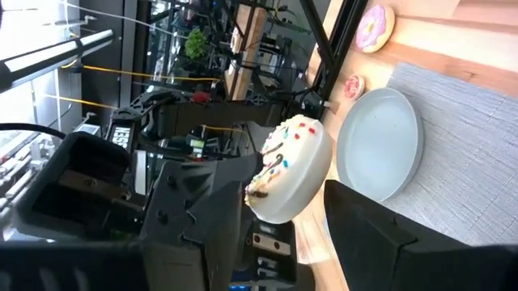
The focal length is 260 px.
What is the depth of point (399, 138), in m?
0.42
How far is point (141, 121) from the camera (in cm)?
43.7
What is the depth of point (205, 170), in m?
0.17
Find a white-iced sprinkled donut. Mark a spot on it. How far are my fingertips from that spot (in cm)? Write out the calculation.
Where the fingertips would meet: pixel (285, 194), depth ≈ 11.0 cm
White-iced sprinkled donut: pixel (293, 165), depth ≈ 9.2 cm
Forward = object depth - fingertip depth = 9.2 - 11.0 = -1.8 cm
Right of the fingertips ≈ 0.1 cm
Down from the fingertips ≈ -1.3 cm
Distance = sqrt(forward^2 + right^2 + down^2) = sqrt((-1.8)^2 + 0.1^2 + (-1.3)^2) = 2.2 cm
